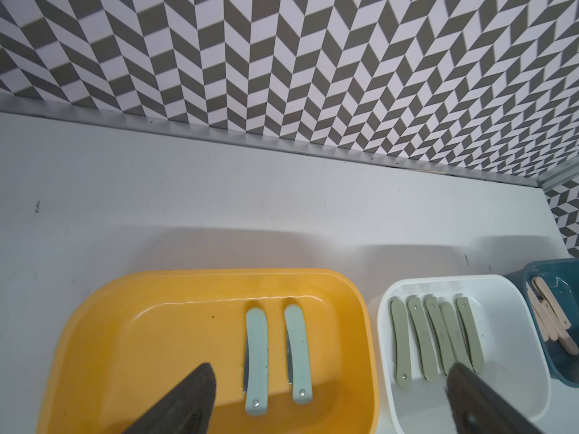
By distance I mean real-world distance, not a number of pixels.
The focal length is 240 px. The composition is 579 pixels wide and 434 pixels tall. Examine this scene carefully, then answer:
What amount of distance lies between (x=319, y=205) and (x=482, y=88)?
0.279m

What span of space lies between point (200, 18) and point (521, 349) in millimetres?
549

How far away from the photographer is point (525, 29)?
0.849ft

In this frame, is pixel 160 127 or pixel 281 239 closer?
pixel 281 239

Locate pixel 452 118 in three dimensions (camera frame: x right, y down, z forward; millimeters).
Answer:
(262, -147, 368)

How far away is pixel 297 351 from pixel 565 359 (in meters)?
0.454

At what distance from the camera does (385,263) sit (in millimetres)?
343

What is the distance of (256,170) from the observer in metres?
0.361

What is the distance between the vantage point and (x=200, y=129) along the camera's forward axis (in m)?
0.371

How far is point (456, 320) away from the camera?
0.317m

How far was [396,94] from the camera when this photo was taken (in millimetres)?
332

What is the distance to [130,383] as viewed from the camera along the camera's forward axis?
9.30 inches

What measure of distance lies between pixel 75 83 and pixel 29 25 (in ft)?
0.178

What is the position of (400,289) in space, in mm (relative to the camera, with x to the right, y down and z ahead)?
(141, 87, 288)

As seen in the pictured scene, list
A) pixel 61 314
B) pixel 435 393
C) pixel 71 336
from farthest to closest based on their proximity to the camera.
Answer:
1. pixel 435 393
2. pixel 61 314
3. pixel 71 336

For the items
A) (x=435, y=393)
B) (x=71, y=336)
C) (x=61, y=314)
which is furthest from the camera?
(x=435, y=393)

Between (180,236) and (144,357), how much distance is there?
0.119m

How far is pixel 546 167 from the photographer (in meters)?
0.496

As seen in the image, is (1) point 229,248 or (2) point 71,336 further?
(1) point 229,248

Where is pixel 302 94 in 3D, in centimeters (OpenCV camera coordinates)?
(2.1, -15.0, 33.1)

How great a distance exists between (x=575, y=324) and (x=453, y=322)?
313mm

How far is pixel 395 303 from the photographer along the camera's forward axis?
1.023 ft

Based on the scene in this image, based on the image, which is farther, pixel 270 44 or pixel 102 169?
pixel 102 169
